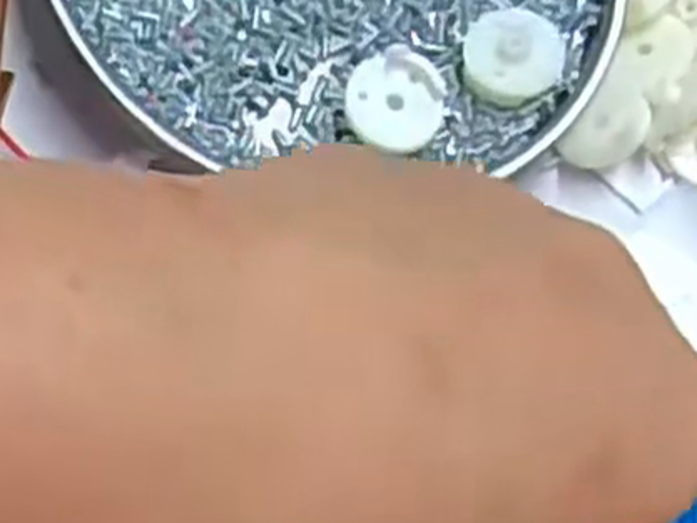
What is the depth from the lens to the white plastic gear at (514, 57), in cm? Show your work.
Edges: (462, 56), (566, 56)
Actual size parallel to the image plane ≈ 2.4 cm
Size in pixels = 566 − 462 = 104 px
Focal length ≈ 1170 px
Distance = focal length × actual size / size in pixels = 1170 × 2.4 / 104 = 27.0 cm
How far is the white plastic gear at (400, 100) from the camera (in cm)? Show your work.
Edges: (394, 45), (394, 153)
Actual size parallel to the image plane ≈ 2.5 cm
Size in pixels = 153 − 45 = 108 px
Distance = focal length × actual size / size in pixels = 1170 × 2.5 / 108 = 27.1 cm
